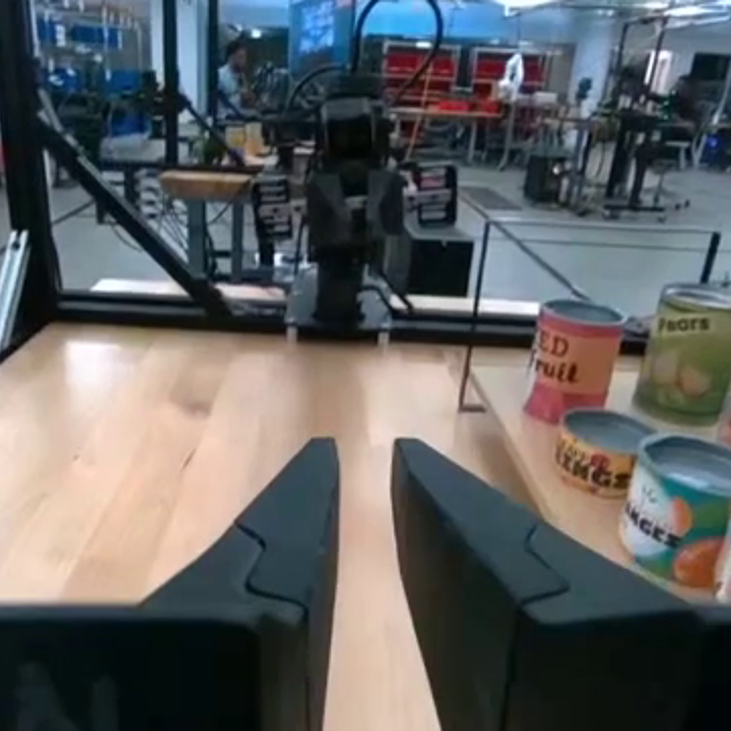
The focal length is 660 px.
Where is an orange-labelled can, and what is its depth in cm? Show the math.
Position in the image: (579, 325)
Edge pixels: (532, 356), (612, 370)
Apparent size = sqrt((612 - 532)^2 + (370 - 356)^2) = 81 px
Real size ≈ 5.8 cm
Depth = focal length * real size / apparent size = 660 * 5.8 / 81 = 47.3 cm
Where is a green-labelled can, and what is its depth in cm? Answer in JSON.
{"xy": [705, 313], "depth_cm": 48.3}
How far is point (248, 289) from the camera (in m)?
0.870
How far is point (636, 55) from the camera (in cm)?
514.2
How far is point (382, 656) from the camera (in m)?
0.349
